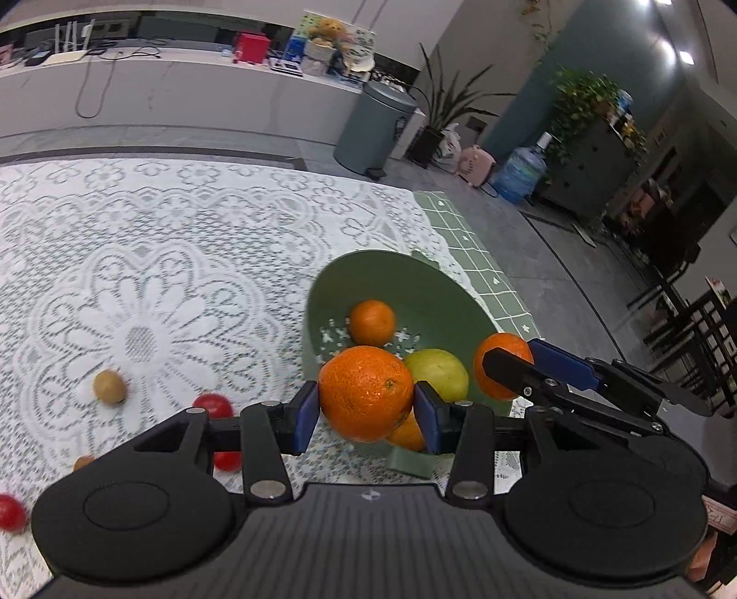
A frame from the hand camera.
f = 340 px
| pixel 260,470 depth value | 3 in |
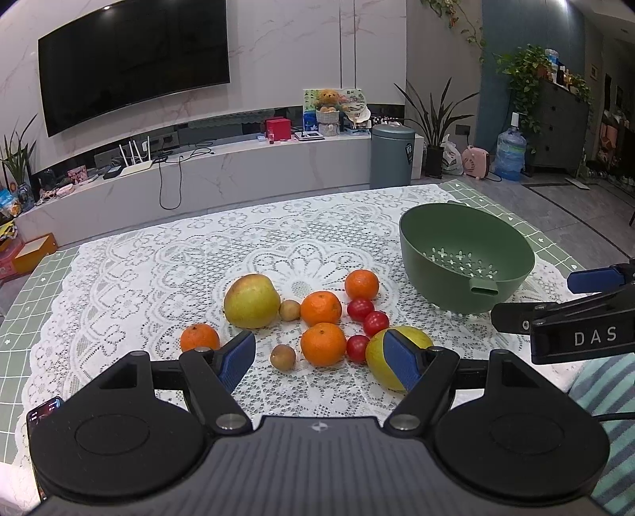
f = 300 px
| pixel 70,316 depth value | 14 in |
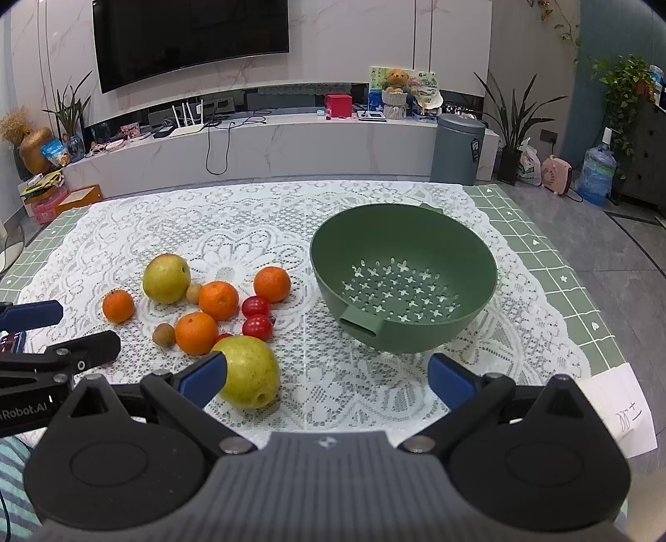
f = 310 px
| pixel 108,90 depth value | 51 in |
